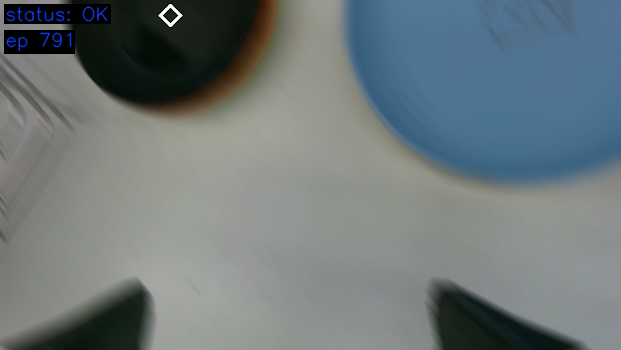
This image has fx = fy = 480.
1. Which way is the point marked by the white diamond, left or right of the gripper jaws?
The answer is left.
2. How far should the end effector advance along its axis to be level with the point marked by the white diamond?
24.4 cm.
